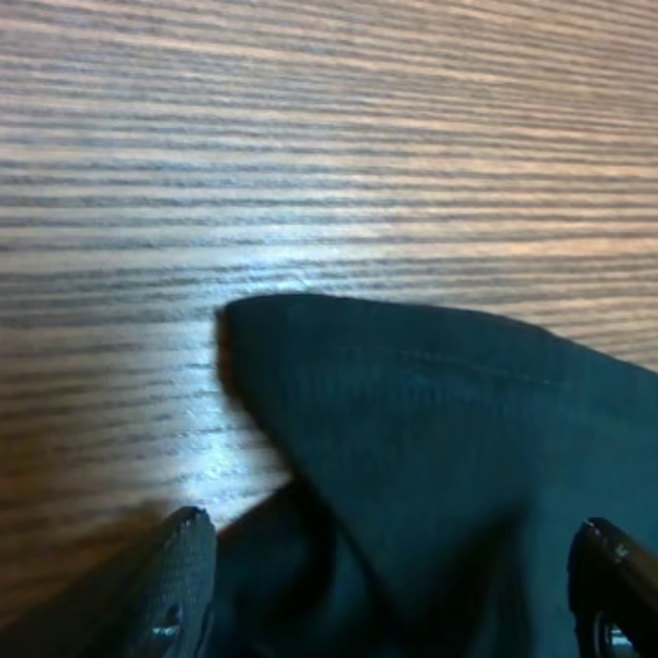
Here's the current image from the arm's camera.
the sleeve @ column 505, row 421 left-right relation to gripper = right
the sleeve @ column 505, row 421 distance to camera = 13.8 cm
